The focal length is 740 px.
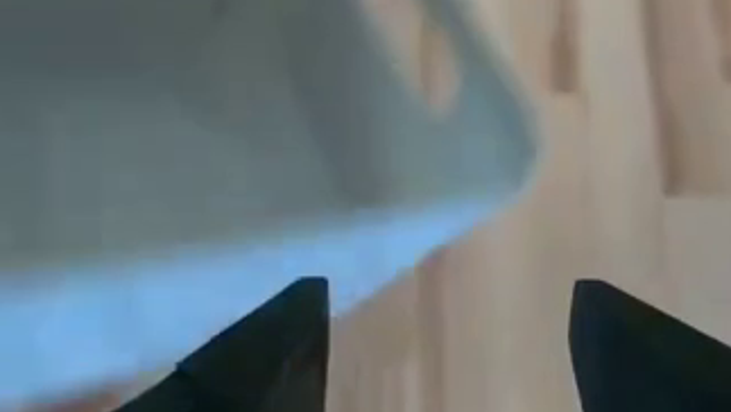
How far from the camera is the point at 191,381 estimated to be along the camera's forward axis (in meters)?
0.07

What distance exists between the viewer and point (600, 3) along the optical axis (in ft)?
1.37

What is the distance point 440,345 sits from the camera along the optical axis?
35.0 centimetres

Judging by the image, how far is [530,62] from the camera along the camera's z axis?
1.314ft

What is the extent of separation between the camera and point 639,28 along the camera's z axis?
1.361 ft

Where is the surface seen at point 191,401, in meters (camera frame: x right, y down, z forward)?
(-0.016, 0.018, 0.069)

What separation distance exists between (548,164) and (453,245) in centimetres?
7.0

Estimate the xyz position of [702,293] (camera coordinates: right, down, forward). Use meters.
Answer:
(0.174, 0.045, 0.371)

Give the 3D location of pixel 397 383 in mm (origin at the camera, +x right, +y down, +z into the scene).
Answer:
(15, 82, 343)

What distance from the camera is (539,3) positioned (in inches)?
16.26

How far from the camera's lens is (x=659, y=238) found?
377 millimetres

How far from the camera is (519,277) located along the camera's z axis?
0.36 metres

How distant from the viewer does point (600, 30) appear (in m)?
0.41
